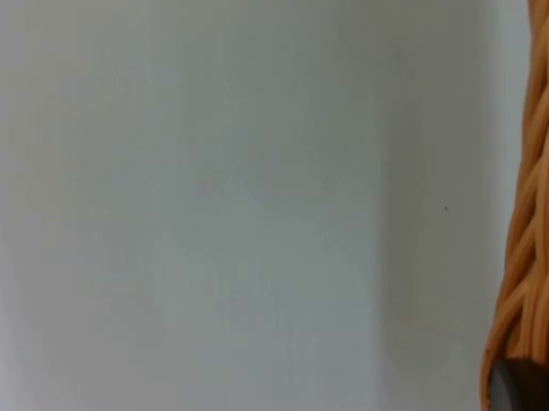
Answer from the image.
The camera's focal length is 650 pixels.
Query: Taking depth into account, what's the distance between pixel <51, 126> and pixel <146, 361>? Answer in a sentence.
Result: The distance of pixel <51, 126> from pixel <146, 361> is about 91mm.
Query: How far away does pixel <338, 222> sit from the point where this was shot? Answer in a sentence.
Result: The camera sees pixel <338, 222> at a depth of 272mm.
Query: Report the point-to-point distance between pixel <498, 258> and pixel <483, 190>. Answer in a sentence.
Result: From pixel <498, 258> to pixel <483, 190> it is 33mm.
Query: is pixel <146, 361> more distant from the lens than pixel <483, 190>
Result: no
